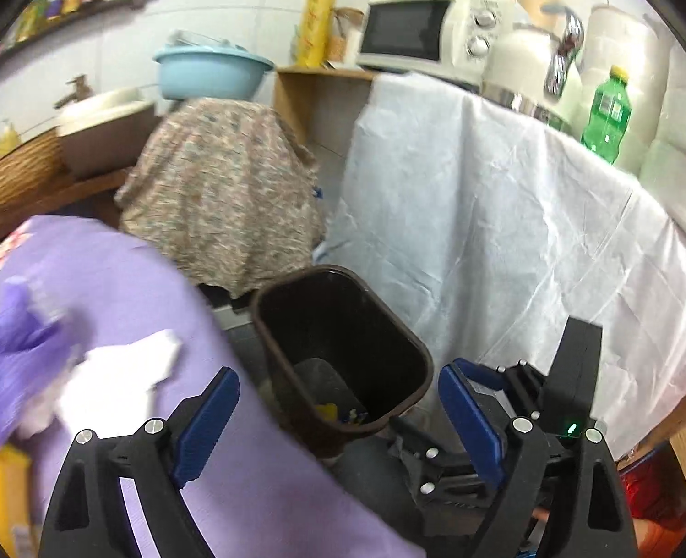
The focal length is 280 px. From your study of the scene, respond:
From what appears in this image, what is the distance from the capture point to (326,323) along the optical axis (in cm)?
62.3

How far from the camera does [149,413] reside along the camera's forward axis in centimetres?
12.9

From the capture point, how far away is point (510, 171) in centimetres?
31.1

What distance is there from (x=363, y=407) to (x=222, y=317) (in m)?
0.60

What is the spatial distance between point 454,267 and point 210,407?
0.44 metres

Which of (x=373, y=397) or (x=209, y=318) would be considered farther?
(x=373, y=397)

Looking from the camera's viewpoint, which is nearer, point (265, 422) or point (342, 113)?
point (265, 422)

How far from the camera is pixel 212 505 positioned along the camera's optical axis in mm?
108

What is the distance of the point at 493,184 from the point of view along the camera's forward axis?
33.5 cm

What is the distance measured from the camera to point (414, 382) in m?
0.45

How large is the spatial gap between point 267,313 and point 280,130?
1.528ft

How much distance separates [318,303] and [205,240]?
0.36 metres

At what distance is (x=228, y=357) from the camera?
0.645 ft

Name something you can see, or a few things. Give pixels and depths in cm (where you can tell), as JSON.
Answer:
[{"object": "blue basin", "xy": [212, 74], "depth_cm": 48.3}, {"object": "floral cover", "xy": [223, 190], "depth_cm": 62.2}, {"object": "wicker basket", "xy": [18, 172]}, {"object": "wooden bench", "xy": [86, 185]}, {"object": "white cloth", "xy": [498, 204], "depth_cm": 33.3}, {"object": "cream microwave", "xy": [429, 30]}]

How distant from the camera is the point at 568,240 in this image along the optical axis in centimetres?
26.3

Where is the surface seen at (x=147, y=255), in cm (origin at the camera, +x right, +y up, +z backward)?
(-19.7, 2.6, -23.4)

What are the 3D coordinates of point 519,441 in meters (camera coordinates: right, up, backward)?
(0.050, -0.045, -0.057)

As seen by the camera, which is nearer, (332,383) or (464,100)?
(464,100)
